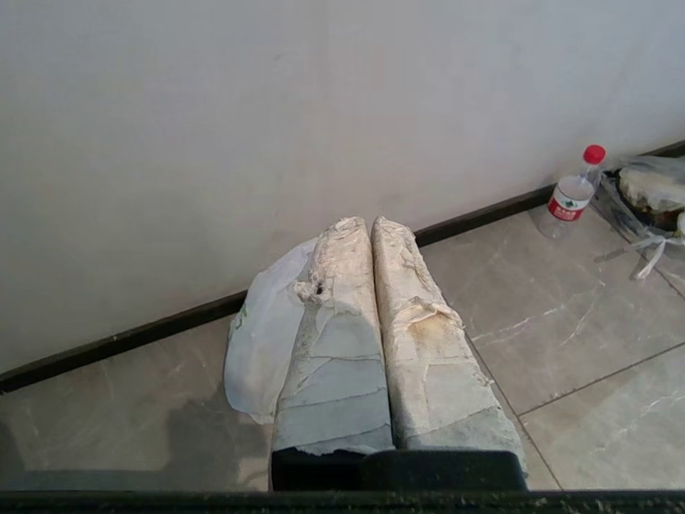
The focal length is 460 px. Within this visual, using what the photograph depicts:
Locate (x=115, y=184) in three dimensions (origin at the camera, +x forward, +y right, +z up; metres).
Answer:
(0.581, -0.292, 0.093)

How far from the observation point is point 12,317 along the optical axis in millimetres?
683

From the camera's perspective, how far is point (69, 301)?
707 millimetres

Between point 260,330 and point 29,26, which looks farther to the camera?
point 260,330

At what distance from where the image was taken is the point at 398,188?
2.657ft

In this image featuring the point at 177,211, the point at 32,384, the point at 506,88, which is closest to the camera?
the point at 177,211

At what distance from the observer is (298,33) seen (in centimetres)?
52.6

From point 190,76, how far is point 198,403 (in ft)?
1.750

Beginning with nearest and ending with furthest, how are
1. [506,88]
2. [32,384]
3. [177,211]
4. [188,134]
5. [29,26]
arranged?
1. [29,26]
2. [188,134]
3. [177,211]
4. [506,88]
5. [32,384]

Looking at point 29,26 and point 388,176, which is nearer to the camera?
point 29,26

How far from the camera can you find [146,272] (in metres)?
0.725

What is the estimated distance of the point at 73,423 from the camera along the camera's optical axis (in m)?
0.764

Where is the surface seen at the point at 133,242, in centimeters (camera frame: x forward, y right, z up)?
(66.7, -30.8, 2.1)

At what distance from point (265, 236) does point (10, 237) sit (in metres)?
0.357

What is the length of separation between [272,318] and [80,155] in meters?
0.306

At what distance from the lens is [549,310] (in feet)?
2.838

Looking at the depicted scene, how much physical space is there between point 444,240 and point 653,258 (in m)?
0.390

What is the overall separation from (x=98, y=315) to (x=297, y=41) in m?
0.547

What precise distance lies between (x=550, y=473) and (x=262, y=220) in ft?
1.933

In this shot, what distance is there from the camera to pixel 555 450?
2.351 ft

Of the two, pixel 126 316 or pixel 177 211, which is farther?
pixel 126 316

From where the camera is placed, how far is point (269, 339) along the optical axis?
622 mm

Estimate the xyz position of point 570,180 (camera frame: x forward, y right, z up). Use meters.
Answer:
(0.873, 0.427, 0.143)
